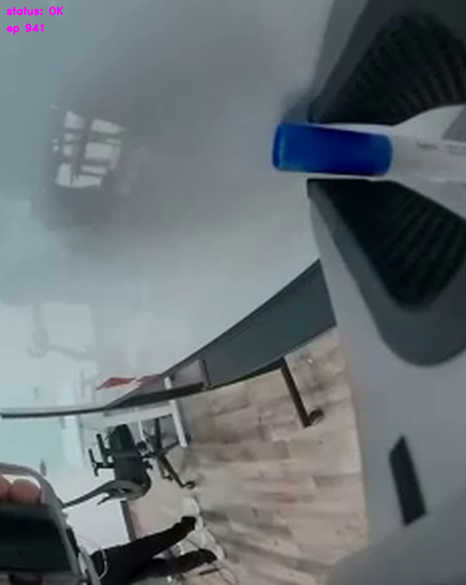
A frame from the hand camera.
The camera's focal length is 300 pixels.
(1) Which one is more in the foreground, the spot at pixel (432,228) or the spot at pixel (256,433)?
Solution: spot at pixel (432,228)
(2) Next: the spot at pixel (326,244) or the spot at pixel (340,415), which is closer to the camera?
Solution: spot at pixel (326,244)
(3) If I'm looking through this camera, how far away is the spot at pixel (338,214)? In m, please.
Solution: 0.092
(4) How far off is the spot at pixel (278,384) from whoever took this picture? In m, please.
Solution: 2.643
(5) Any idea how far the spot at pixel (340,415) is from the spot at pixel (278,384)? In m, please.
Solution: 0.542
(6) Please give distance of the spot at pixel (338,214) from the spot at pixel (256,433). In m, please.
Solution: 3.271
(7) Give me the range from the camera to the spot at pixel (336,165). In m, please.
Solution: 0.103
